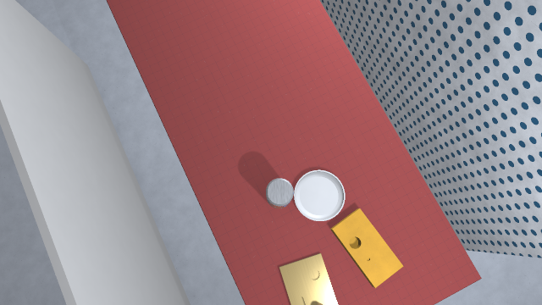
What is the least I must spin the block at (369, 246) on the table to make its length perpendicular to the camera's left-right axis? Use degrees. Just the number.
35

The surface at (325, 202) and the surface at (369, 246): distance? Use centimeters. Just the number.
15.6

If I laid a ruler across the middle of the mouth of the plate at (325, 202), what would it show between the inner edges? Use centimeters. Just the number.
12.7

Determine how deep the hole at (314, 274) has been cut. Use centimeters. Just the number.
0.5

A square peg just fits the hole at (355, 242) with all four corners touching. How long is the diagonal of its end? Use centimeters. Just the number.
3.0

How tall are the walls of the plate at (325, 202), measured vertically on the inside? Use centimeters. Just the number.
1.3

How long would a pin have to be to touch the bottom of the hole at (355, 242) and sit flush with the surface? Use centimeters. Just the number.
3.0

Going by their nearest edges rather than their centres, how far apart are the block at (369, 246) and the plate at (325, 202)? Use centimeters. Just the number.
1.9

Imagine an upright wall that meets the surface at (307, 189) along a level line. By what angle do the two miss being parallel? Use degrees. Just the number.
90

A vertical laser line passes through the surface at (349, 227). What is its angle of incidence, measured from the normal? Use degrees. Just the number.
0

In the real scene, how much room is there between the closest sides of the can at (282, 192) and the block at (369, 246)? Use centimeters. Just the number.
12.6

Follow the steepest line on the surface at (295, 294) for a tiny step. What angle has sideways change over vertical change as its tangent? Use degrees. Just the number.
90

